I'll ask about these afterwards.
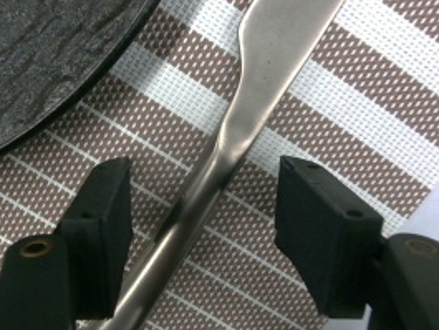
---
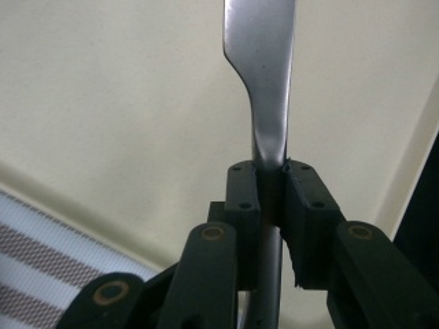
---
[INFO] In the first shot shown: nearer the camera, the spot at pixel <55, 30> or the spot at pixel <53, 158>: the spot at pixel <55, 30>
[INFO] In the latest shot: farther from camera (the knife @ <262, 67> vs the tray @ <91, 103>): the tray
